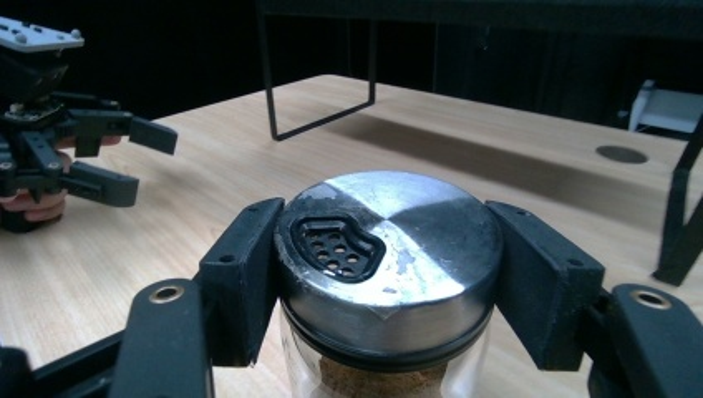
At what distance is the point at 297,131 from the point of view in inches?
13.40

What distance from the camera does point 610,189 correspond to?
0.808 ft

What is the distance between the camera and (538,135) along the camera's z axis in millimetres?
327

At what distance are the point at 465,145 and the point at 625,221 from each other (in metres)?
0.130

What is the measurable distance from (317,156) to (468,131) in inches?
5.69

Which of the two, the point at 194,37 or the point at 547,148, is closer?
the point at 547,148

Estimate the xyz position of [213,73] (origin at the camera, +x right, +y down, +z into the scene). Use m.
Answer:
(-0.378, -0.342, 0.984)

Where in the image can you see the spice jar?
[390,266]

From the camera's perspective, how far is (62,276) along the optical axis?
18.7 centimetres

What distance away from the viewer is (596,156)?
0.289 m

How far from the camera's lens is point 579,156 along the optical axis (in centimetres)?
29.0

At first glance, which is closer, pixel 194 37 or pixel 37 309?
pixel 37 309

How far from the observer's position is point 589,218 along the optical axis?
0.219m

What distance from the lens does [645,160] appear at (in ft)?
0.926

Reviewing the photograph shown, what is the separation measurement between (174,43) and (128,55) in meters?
0.110

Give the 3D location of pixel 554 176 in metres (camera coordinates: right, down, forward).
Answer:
(0.149, -0.016, 0.262)
